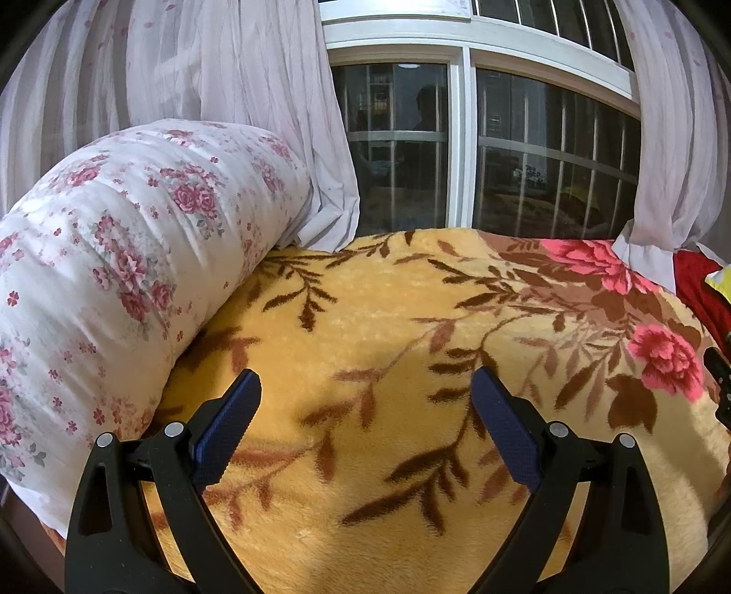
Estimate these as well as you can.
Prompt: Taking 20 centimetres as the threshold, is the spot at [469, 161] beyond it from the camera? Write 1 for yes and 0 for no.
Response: 1

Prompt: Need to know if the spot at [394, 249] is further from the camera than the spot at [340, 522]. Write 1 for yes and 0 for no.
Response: 1

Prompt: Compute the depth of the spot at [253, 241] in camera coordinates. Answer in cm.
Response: 33.5 centimetres

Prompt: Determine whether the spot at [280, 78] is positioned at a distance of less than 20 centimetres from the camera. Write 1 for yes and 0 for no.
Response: 0

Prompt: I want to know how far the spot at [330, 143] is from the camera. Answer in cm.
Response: 46.9 centimetres

